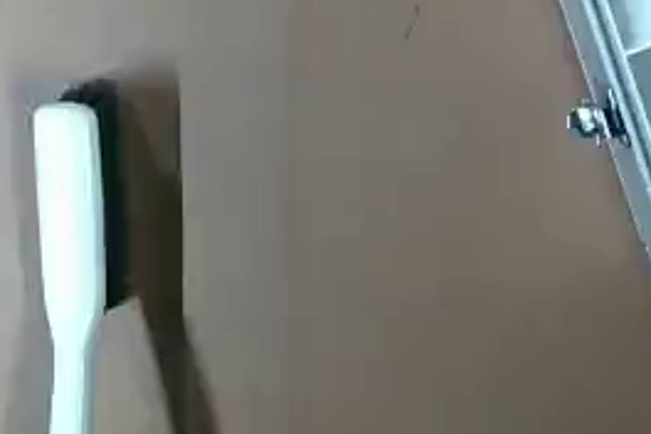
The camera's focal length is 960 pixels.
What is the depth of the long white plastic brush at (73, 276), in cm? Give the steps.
Actual size ≈ 4.0 cm
Edge pixels: (43, 278), (105, 275)
Size in pixels = √((105 − 43)² + (278 − 275)²) = 62 px
Depth = focal length × actual size / size in pixels = 960 × 4.0 / 62 = 61.9 cm
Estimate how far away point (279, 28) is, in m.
0.61
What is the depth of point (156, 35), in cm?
61.3
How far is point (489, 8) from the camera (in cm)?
61.1
